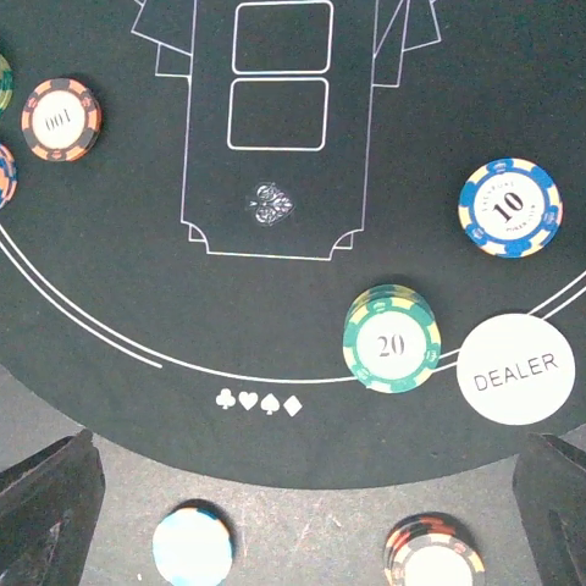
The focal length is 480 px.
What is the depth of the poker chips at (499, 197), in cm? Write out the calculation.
Actual size ~ 4.2 cm
Edge pixels: (474, 172), (546, 243)
Size in the image = sqrt((546 - 474)**2 + (243 - 172)**2) = 101 px
Distance from the camera = focal length * actual size / size in the image = 480 * 4.2 / 101 = 20.0 cm
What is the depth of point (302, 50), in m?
0.218
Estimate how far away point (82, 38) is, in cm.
23.6
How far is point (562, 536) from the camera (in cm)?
8.1
